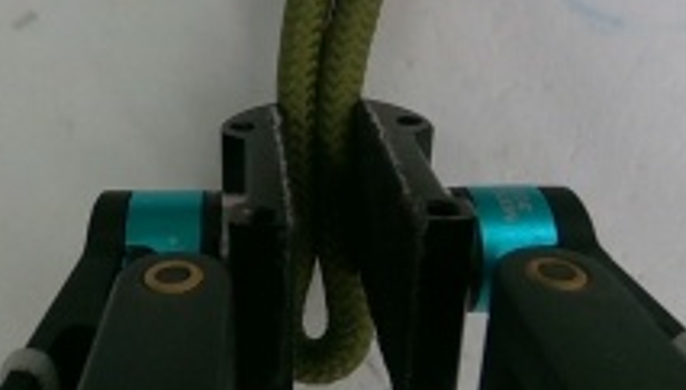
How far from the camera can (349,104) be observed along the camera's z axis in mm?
92

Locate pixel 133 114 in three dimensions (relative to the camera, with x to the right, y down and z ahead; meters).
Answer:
(-0.036, -0.014, 0.117)

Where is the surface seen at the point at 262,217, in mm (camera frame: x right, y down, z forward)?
(-8, 2, 70)

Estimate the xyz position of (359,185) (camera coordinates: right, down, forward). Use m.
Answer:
(0.002, -0.001, 0.091)

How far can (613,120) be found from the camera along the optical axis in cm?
12.7

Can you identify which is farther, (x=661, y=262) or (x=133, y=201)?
(x=661, y=262)

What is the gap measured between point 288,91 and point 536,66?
0.175 feet

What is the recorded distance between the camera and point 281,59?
0.092m

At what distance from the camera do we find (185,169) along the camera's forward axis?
0.119 meters

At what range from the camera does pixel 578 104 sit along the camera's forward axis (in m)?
0.126

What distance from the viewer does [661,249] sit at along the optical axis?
13.0 centimetres

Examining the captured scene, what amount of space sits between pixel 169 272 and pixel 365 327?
0.129ft

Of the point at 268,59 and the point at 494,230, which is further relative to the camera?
the point at 268,59

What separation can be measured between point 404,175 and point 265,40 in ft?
0.174

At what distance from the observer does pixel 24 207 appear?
4.57 inches

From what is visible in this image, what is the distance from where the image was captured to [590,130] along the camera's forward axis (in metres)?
0.127

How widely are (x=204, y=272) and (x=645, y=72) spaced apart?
95 millimetres

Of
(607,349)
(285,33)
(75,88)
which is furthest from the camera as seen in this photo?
(75,88)

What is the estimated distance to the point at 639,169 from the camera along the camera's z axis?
129 mm

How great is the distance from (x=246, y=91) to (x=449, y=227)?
0.196 ft

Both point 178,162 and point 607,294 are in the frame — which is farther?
point 178,162

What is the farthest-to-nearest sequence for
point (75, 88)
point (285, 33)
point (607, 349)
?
point (75, 88), point (285, 33), point (607, 349)
